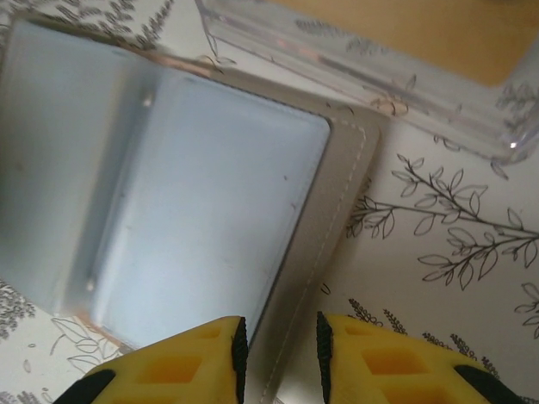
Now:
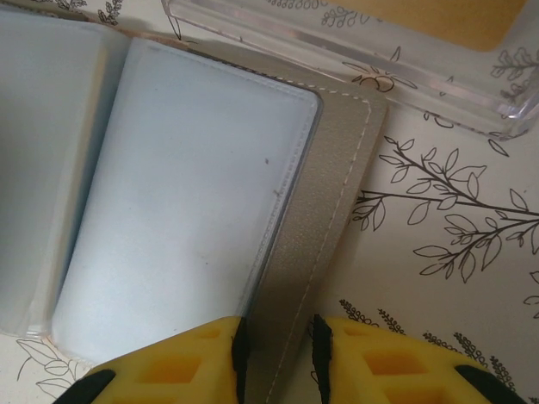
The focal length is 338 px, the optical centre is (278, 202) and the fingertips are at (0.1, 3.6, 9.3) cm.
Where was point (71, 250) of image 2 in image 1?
[95, 242]
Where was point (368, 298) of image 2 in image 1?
[375, 299]
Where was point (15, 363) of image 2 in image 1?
[50, 340]
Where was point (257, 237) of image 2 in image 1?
[276, 244]
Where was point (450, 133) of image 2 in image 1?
[457, 156]
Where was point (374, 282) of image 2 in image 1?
[381, 285]
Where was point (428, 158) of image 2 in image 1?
[435, 177]
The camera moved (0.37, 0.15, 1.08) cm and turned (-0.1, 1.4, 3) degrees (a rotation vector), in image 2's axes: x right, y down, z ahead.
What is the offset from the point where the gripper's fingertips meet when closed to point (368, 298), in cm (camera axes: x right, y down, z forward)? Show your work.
In image 1: (375, 299)
Lens distortion: small
Corrected for the turn = (375, 299) rotated by (0.1, -1.4, -3) degrees = (371, 293)
Parallax in y = 293 - 298 = -5 px, too small to triangulate
Depth by eye: about 8.9 cm
Right of the camera = (x - centre x) * depth / focal length = (368 - 278) * 8.9 / 338 = 2.4 cm
Down from the camera = (y - centre y) * depth / focal length = (298 - 202) * 8.9 / 338 = 2.5 cm
From the fingertips = (right, down, depth) - fingertips = (2.4, 2.5, 8.9) - (0.1, 3.6, 9.3) = (2.3, -1.1, -0.4) cm
Between the fingers? maybe
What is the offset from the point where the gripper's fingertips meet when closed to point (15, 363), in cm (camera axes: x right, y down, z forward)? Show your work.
In image 1: (50, 340)
Lens distortion: small
Corrected for the turn = (50, 340) rotated by (0.1, -1.4, -3) degrees = (46, 354)
Parallax in x = 46 - 15 = 31 px
Pixels from centre = 46 - 278 = -232 px
Depth = (focal length * move right - pixels from centre * move ahead) / parallax = (338 * 0.37 - (-232) * 1.08) / 31 = (125.06 - (-250.56)) / 31 = 375.62 / 31 = 12.1 cm
Right of the camera: about -9.5 cm
Down from the camera: about 5.9 cm
From the fingertips = (right, down, depth) - fingertips = (-9.5, 5.9, 12.1) - (0.1, 3.6, 9.3) = (-9.6, 2.3, 2.8) cm
Between the fingers? no
